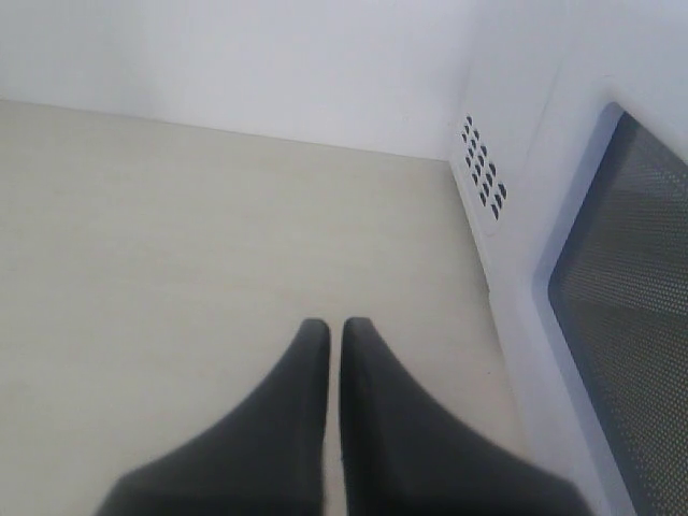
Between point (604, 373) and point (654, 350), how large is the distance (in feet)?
0.129

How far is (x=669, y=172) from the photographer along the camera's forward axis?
0.256m

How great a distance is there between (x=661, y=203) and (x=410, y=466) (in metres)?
0.251

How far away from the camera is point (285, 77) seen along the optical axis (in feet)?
2.031

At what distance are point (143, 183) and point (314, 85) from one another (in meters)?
0.225

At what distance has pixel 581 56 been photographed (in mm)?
335

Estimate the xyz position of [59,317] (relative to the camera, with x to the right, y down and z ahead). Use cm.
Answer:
(-19.7, 5.8, 37.3)

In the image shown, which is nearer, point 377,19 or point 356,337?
point 356,337

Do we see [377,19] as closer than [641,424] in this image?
No

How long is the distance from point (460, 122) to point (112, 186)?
0.392 meters

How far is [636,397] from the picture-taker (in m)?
0.256

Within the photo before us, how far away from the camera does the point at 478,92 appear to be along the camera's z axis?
22.46 inches

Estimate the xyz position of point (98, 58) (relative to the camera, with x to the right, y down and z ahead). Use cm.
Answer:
(-28.0, -20.2, 61.4)

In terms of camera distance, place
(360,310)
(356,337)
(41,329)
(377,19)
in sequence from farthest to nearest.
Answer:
(377,19) > (360,310) > (41,329) > (356,337)

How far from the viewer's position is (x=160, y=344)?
365 millimetres

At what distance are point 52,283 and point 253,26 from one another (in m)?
0.345

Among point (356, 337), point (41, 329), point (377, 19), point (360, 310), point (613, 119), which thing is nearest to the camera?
point (356, 337)

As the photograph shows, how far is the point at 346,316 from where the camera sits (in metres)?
0.412

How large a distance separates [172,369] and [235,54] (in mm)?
390

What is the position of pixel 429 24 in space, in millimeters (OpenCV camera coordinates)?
(95, -228, 579)

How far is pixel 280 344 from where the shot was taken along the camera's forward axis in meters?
0.378

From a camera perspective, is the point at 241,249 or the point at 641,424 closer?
the point at 641,424

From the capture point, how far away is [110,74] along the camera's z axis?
625 millimetres
